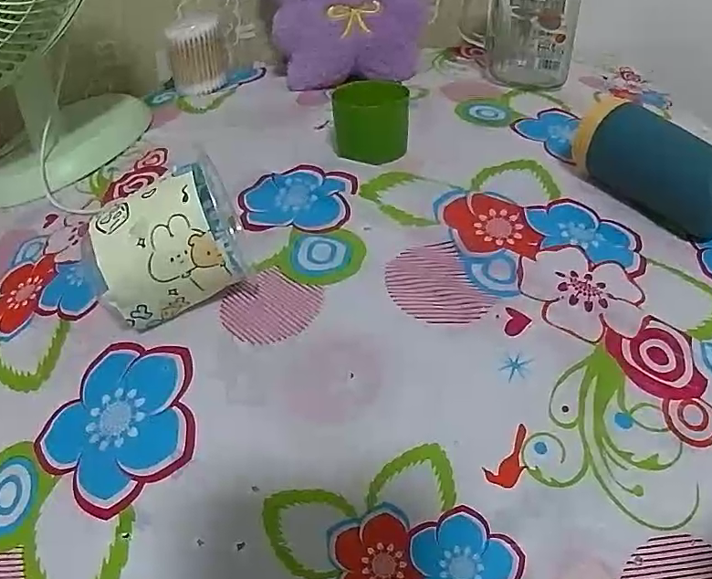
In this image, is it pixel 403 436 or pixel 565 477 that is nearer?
pixel 565 477

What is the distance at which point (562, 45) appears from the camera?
1.488 feet

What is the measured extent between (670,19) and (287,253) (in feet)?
2.016

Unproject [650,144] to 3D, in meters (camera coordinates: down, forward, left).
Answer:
(-0.103, 0.315, -0.178)

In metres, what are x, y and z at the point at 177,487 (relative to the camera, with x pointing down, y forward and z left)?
(0.077, 0.214, 0.076)

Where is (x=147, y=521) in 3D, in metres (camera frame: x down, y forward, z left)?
(0.088, 0.203, 0.088)

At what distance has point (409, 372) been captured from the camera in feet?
0.812

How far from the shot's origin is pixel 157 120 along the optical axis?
0.500 meters

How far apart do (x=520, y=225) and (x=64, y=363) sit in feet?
0.878

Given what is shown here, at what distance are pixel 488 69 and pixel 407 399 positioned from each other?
0.385 m

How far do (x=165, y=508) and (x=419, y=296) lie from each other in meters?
0.157

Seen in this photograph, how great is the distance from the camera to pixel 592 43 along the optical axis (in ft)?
2.010

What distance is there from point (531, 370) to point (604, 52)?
1.809ft

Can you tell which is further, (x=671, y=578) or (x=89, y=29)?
(x=89, y=29)

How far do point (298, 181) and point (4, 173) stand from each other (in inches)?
11.46

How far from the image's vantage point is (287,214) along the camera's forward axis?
349 millimetres

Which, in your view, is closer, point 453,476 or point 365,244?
point 453,476

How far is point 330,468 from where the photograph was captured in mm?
214

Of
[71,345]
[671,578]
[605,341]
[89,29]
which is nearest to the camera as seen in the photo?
[671,578]

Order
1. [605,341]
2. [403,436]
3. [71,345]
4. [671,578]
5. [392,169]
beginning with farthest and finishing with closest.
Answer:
1. [392,169]
2. [71,345]
3. [605,341]
4. [403,436]
5. [671,578]

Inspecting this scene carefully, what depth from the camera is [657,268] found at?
0.968ft

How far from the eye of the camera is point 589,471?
0.203m

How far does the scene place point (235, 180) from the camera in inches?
15.29
